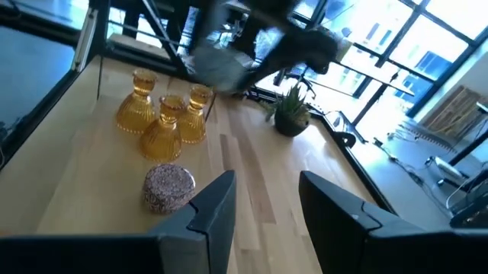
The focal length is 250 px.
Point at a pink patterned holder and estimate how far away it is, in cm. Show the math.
Position in the image: (168, 189)
Endpoints: (142, 189), (194, 189)
Size in the image = 194 − 142 = 52 px
True size ≈ 6.1 cm
Depth = focal length × true size / size in the image = 250 × 6.1 / 52 = 29.3 cm
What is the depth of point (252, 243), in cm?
38.9
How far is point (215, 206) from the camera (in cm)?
7.0
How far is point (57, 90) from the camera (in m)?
0.476
